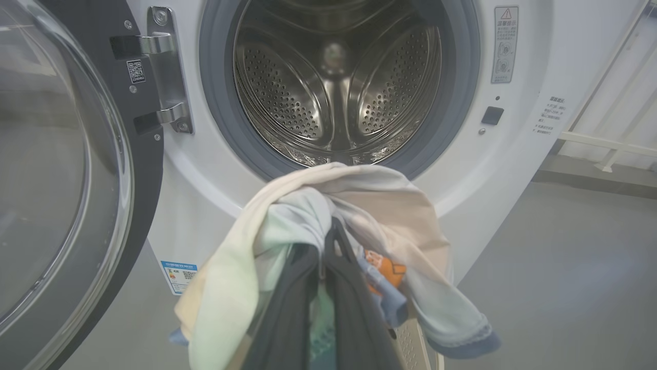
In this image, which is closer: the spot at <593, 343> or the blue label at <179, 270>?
the blue label at <179, 270>
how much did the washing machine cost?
can't tell from the photo.
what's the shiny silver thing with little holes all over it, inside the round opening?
it's the metal drum of a washing machine.
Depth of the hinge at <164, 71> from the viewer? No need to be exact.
approximately 28 cm
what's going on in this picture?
a gripper is holding a bundle of pale-coloured fabric in front of an open front-loading washing machine.
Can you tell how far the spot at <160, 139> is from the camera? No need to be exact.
approximately 28 cm
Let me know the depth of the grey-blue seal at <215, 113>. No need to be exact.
approximately 32 cm
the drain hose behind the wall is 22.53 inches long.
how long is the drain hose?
the drain hose is 22.53 inches long.
